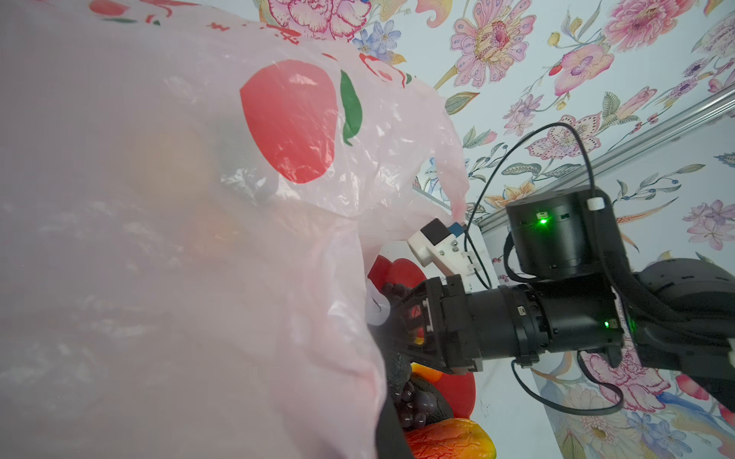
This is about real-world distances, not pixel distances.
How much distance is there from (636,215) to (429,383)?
68.0cm

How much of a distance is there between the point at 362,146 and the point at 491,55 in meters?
0.470

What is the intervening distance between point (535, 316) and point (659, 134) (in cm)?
74.2

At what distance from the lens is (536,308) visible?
21.5 centimetres

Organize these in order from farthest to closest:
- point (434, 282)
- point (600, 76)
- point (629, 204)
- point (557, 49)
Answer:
point (629, 204) > point (600, 76) > point (557, 49) > point (434, 282)

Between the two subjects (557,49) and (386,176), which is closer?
(386,176)

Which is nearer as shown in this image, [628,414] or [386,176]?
[386,176]

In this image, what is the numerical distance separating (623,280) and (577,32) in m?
0.477

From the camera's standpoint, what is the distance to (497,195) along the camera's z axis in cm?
79.5

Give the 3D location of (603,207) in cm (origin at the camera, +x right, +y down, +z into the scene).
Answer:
(17.6, -1.1, 18.8)

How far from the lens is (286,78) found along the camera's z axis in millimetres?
125

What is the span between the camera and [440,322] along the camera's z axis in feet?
0.717

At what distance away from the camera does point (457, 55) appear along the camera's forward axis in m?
0.463

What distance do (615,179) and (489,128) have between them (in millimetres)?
380

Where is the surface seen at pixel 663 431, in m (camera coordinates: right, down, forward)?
(0.587, 0.382, 0.505)

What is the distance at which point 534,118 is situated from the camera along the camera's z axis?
584 millimetres

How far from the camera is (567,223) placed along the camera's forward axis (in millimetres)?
196

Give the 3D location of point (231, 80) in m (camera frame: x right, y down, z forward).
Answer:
(-0.061, -0.062, 0.118)

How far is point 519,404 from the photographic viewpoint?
526 mm

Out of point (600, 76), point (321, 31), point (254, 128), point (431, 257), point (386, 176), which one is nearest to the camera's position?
point (254, 128)

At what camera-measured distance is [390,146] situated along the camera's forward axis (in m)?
0.157

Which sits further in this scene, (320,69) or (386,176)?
(386,176)

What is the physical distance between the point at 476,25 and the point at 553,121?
31.1 centimetres
